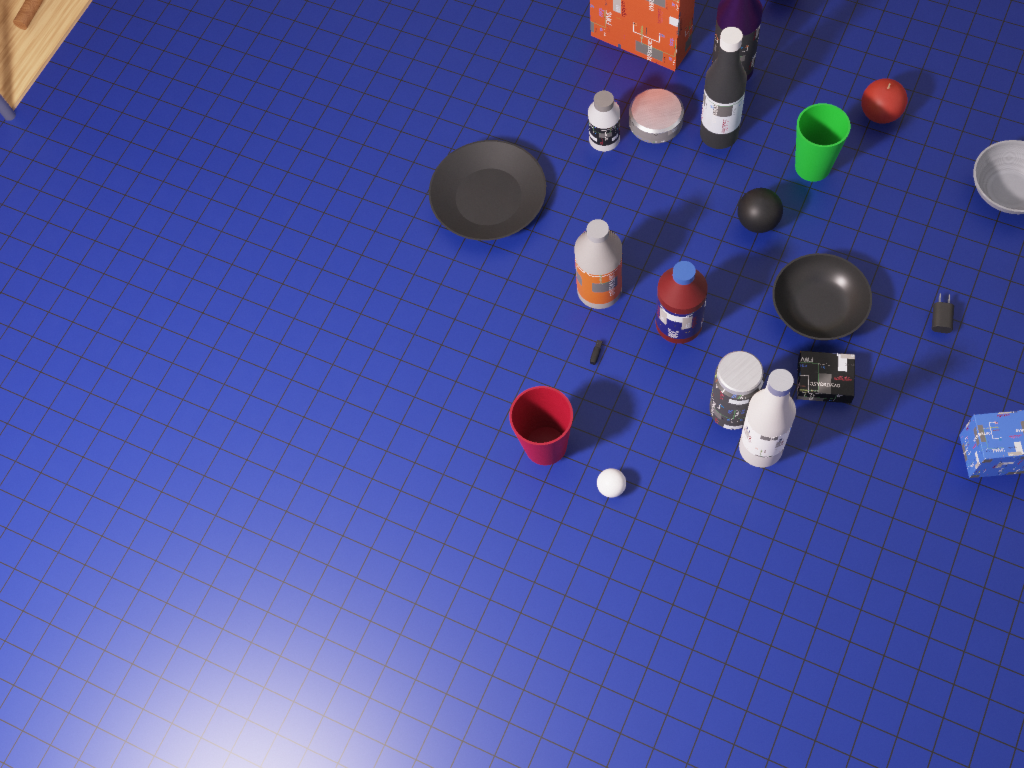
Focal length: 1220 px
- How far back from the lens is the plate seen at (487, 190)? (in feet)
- 6.2 ft
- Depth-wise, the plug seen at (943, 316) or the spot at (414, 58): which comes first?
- The plug seen at (943, 316)
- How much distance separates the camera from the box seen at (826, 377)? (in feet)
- 5.6 ft
